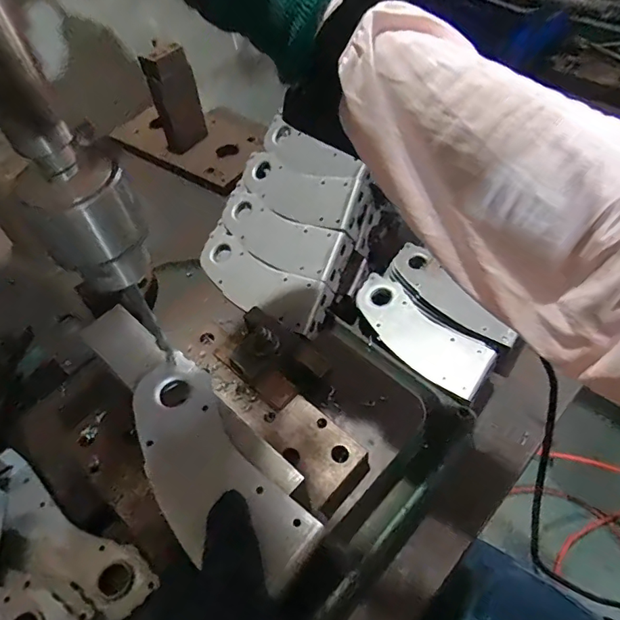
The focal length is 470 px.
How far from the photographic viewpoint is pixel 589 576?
102.8cm

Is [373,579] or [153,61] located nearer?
[373,579]

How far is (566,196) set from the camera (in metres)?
0.227

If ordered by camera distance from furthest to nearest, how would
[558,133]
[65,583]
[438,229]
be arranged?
[65,583], [438,229], [558,133]

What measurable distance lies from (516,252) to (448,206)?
0.045 metres

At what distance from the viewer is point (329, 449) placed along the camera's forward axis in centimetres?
40.6

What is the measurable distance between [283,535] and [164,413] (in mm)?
118

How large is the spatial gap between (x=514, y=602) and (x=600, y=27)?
3.298 feet

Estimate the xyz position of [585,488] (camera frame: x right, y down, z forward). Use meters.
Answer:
(0.763, 0.493, 1.306)

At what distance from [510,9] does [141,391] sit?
950 millimetres

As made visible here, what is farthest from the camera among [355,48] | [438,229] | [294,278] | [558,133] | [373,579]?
[294,278]

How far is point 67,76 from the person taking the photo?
1.067 meters

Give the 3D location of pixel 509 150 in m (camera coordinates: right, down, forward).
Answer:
(0.099, -0.079, 0.234)

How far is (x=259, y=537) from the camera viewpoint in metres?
0.269

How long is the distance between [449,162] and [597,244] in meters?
0.083

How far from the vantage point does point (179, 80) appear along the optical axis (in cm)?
74.5

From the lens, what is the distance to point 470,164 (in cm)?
24.4

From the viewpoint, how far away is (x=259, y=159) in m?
0.605

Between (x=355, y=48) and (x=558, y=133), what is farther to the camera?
(x=355, y=48)

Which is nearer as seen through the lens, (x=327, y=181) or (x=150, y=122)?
(x=327, y=181)

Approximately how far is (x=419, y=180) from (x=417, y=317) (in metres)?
0.283

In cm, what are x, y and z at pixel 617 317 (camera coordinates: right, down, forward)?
(15.2, 0.4, 23.3)

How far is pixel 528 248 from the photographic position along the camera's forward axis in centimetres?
25.3
